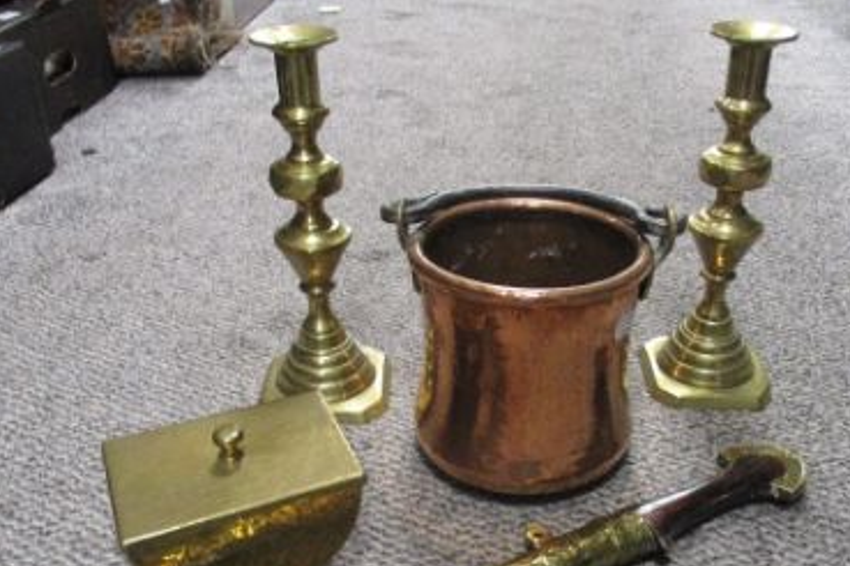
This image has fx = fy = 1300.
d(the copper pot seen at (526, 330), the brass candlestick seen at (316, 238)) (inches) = 7
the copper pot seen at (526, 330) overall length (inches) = 8
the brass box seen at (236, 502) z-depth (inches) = 28
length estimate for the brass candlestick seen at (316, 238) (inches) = 11
